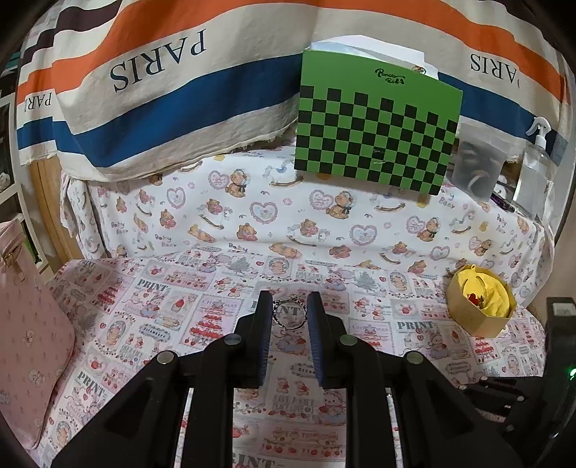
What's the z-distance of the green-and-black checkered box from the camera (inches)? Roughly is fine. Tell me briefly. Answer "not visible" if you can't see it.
About 7 inches.
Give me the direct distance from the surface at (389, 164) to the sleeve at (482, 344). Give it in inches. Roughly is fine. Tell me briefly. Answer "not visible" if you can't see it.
not visible
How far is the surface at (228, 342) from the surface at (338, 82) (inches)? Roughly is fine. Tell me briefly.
About 9 inches.
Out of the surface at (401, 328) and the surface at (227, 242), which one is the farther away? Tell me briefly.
The more distant is the surface at (227, 242).
